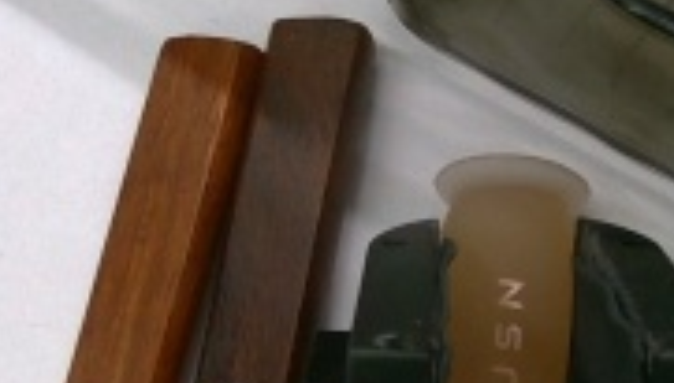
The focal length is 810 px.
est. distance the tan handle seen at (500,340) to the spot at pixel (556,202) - 1.6 centimeters
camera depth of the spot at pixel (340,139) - 11.5 centimeters
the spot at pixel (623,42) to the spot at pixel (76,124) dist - 8.6 centimeters
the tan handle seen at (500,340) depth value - 7.7 centimeters
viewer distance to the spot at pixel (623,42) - 9.8 centimeters
